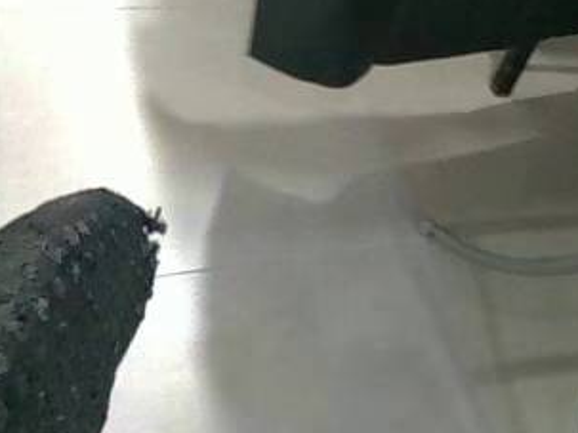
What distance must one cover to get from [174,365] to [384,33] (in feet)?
1.43

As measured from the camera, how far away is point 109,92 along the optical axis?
1113 millimetres

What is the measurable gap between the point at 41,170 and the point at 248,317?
328 mm

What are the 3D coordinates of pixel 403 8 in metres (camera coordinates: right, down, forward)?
(0.128, -0.230, 0.838)

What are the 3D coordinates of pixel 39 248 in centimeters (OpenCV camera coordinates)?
(-2.5, 0.3, 8.0)

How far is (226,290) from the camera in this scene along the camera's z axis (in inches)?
37.16

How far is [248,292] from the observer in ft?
3.11

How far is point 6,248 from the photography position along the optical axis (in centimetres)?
8.1

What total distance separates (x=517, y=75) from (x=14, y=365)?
3.452ft

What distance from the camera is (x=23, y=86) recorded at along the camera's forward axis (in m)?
1.09

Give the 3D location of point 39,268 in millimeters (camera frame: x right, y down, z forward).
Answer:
(-24, 5, 77)

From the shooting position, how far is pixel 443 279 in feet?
3.34

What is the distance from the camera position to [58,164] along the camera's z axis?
1.01m

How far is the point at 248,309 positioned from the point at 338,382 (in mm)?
134

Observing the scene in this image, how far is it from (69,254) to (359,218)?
97.9 centimetres

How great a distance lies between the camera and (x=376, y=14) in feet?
2.75

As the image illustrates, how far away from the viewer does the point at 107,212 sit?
9.2cm
